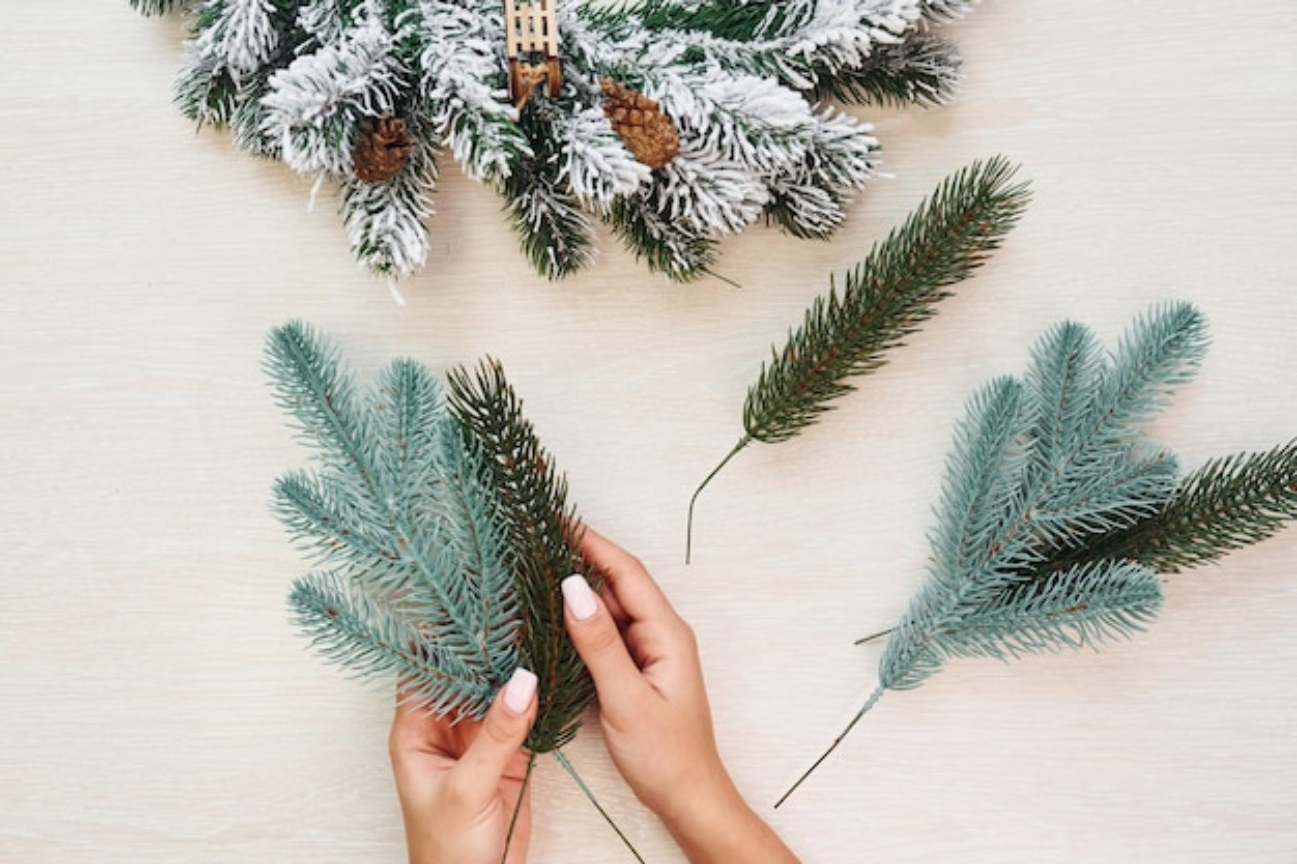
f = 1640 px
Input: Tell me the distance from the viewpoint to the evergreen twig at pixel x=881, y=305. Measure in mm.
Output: 730
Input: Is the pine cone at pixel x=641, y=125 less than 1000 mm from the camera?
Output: yes
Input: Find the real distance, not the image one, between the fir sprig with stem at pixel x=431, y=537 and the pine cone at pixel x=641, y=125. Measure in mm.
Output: 203
